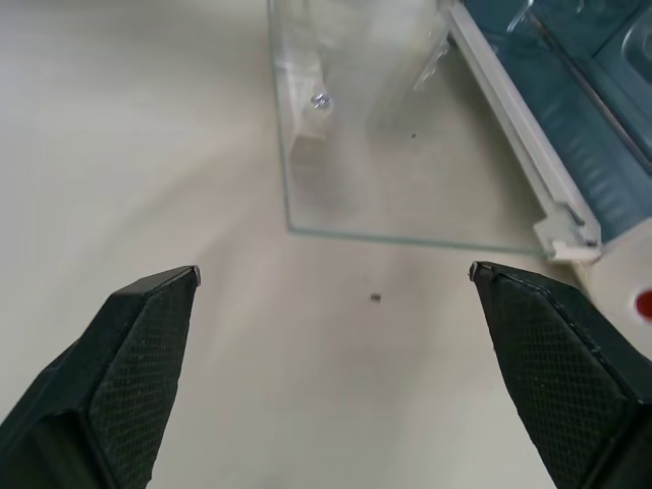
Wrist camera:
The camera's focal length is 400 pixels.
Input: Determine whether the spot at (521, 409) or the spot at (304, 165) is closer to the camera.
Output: The spot at (521, 409)
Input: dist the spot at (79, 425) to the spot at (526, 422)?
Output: ~7.8 cm
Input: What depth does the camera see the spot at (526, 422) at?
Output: ~7.8 cm
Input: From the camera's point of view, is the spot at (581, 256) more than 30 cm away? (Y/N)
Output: N
